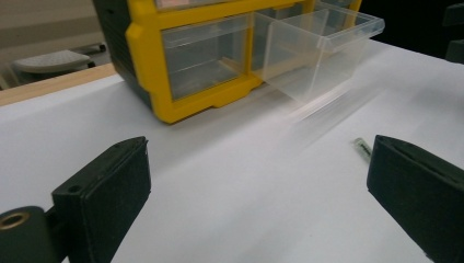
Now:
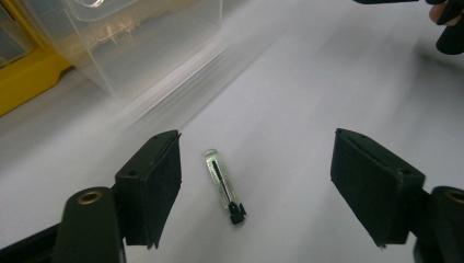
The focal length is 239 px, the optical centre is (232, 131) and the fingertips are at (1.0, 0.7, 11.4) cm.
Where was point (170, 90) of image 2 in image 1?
[318, 107]
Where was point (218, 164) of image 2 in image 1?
[365, 146]
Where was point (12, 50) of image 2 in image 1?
[230, 74]
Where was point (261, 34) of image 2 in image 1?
[371, 85]
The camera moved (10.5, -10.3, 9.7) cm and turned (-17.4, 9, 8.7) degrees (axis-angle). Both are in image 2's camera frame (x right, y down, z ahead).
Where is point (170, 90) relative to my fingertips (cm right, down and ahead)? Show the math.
In image 1: (318, 107)
Lens distortion: small
Corrected for the turn = (318, 107) rotated by (17.4, -9, -8.7) degrees = (273, 21)
Shift in x = 273 - 170 = 103 px
Pixels from centre = 273 - 232 = 41 px
Depth = (focal length · move right - pixels from centre · move ahead) / shift = (239 · 10.5 - 41 · 9.7) / 103 = (2509.5 - 397.7) / 103 = 2111.8 / 103 = 20.5 cm
Right of the camera = (x - centre x) · depth / focal length = (170 - 232) · 20.5 / 239 = -5.3 cm
Down from the camera = (y - centre y) · depth / focal length = (90 - 131) · 20.5 / 239 = -3.5 cm
From the fingertips = (right, down, depth) - fingertips = (-5.3, -3.5, 20.5) - (1.0, 0.7, 11.4) = (-6.3, -4.2, 9.1) cm
Between the fingers? no
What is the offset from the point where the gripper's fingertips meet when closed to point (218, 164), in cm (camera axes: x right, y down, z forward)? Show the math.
In image 1: (365, 146)
Lens distortion: small
Corrected for the turn = (365, 146) rotated by (17.4, -9, -8.7) degrees = (319, 57)
Shift in y = 57 - 164 = -107 px
Pixels from centre = 57 - 131 = -74 px
Depth = (focal length · move down - pixels from centre · move ahead) / shift = (239 · (-10.3) - (-74) · 9.7) / (-107) = (-2461.7 - (-717.8)) / (-107) = -1743.9 / (-107) = 16.3 cm
Right of the camera = (x - centre x) · depth / focal length = (218 - 232) · 16.3 / 239 = -1.0 cm
Down from the camera = (y - centre y) · depth / focal length = (164 - 131) · 16.3 / 239 = 2.3 cm
From the fingertips = (right, down, depth) - fingertips = (-1.0, 2.3, 16.3) - (1.0, 0.7, 11.4) = (-2.0, 1.6, 4.9) cm
Between the fingers? no
